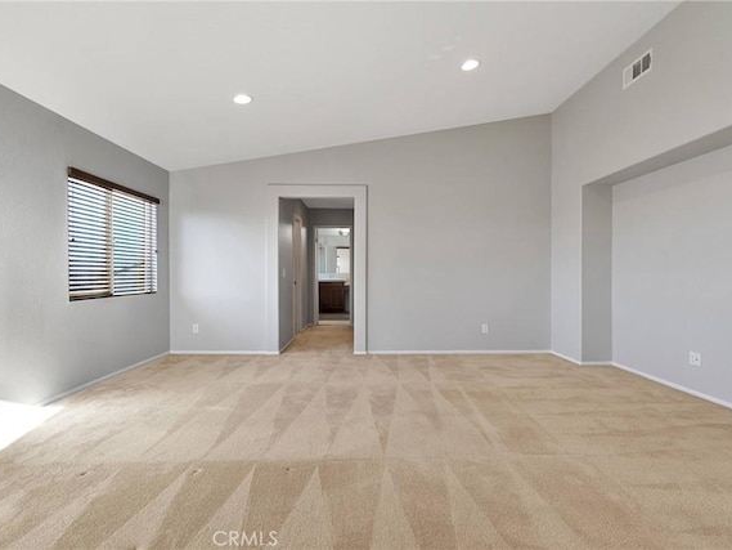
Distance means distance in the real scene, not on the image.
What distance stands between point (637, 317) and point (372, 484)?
3.63 meters

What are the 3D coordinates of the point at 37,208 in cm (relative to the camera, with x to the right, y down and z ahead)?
(-260, -53, 297)

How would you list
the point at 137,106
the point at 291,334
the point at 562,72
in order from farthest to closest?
the point at 291,334 > the point at 562,72 > the point at 137,106

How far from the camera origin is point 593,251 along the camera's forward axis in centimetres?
426

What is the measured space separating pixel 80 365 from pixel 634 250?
5717mm

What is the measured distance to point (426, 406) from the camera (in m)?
3.00

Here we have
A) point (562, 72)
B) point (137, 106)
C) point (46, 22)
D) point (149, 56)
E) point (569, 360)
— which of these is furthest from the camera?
point (569, 360)

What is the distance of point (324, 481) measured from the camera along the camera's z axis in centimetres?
193

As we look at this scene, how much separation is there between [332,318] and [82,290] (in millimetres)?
5549

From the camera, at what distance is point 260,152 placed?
4.70m

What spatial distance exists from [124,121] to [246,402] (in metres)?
2.79

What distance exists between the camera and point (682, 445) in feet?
7.52

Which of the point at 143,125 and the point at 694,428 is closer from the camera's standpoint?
the point at 694,428

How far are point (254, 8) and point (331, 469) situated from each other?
2.76 m

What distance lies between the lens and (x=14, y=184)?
2787 millimetres

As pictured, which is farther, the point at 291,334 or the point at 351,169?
the point at 291,334

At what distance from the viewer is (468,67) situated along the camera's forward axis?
336 centimetres

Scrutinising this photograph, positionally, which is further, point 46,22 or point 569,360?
point 569,360

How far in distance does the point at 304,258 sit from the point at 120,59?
15.9 feet

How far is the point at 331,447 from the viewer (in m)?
2.29

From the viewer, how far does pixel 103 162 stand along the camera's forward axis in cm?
375

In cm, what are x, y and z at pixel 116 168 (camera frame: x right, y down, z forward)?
(-263, -113, 393)

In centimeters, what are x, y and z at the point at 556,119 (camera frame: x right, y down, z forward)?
(251, -205, 477)
